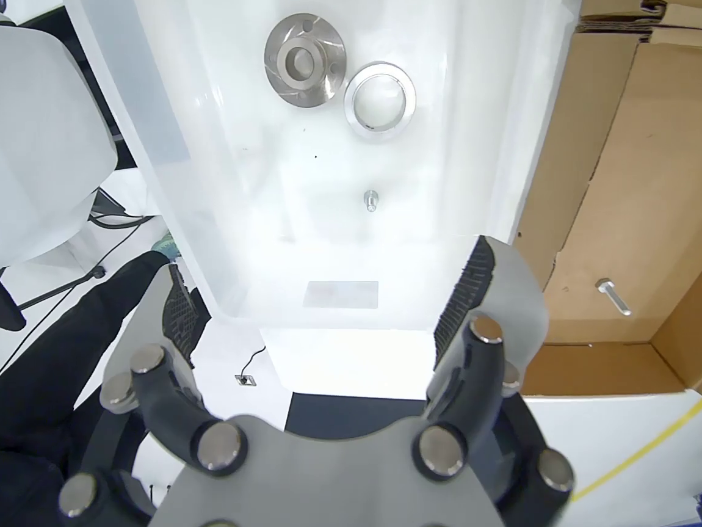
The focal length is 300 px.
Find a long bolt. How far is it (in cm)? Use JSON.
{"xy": [613, 297], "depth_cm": 26.7}
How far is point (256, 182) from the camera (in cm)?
26.0
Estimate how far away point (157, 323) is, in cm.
8.9
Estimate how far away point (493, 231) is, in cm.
26.2
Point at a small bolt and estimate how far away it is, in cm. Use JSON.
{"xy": [372, 201], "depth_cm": 25.0}
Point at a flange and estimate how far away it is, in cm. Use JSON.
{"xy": [306, 59], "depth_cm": 18.8}
